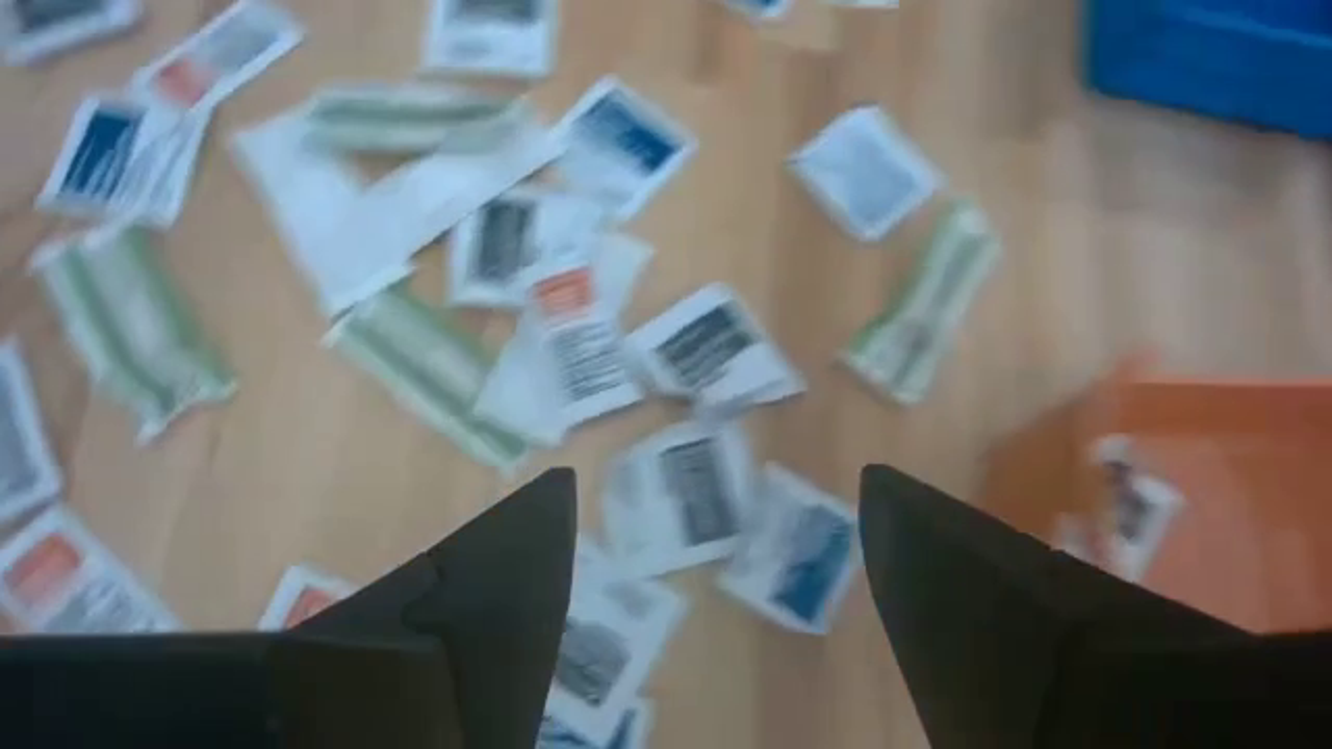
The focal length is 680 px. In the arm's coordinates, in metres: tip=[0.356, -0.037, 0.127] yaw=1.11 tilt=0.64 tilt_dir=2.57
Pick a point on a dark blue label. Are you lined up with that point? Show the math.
Dark blue label: pixel (98, 163)
Going straight down, the gripper lands at: (657, 534)
Gap right in the image ≈ -0.218 m
Gap up in the image ≈ 0.136 m
Image right, in the arm's axes = (cos(yaw), sin(yaw)) = (cos(1.11), sin(1.11)) = (0.445, 0.896)
Image up, in the arm's axes = (-sin(yaw), cos(yaw)) = (-0.896, 0.445)
Move = gap right × image right + gap up × image up = -0.218 × (0.445, 0.896) + 0.136 × (-0.896, 0.445) = (-0.219, -0.135) m
Goal = tip + move = (0.356, -0.037) + (-0.219, -0.135) = (0.137, -0.172) m
Length of the move = √((-0.219)² + (-0.135)²) = 0.257 m
Lined up (within 0.02 m)? 0.257 ≥ 0.02, so no
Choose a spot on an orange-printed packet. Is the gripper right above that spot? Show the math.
Orange-printed packet: pixel (313, 589)
Going straight down, the gripper lands at: (657, 534)
Gap right in the image ≈ -0.118 m
Gap up in the image ≈ -0.021 m
Image right, in the arm's axes = (cos(yaw), sin(yaw)) = (cos(1.11), sin(1.11)) = (0.445, 0.896)
Image up, in the arm's axes = (-sin(yaw), cos(yaw)) = (-0.896, 0.445)
Move = gap right × image right + gap up × image up = -0.118 × (0.445, 0.896) + (-0.021) × (-0.896, 0.445) = (-0.034, -0.115) m
Goal = tip + move = (0.356, -0.037) + (-0.034, -0.115) = (0.322, -0.152) m
Length of the move = √((-0.034)² + (-0.115)²) = 0.120 m
Lined up (within 0.02 m)? 0.120 ≥ 0.02, so no
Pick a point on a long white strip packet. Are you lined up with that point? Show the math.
Long white strip packet: pixel (904, 342)
Going straight down, the gripper lands at: (657, 534)
Gap right in the image ≈ 0.097 m
Gap up in the image ≈ 0.075 m
Image right, in the arm's axes = (cos(yaw), sin(yaw)) = (cos(1.11), sin(1.11)) = (0.445, 0.896)
Image up, in the arm's axes = (-sin(yaw), cos(yaw)) = (-0.896, 0.445)
Move = gap right × image right + gap up × image up = 0.097 × (0.445, 0.896) + 0.075 × (-0.896, 0.445) = (-0.024, 0.120) m
Goal = tip + move = (0.356, -0.037) + (-0.024, 0.120) = (0.332, 0.083) m
Length of the move = √((-0.024)² + 0.120²) = 0.122 m
Lined up (within 0.02 m)? 0.122 ≥ 0.02, so no
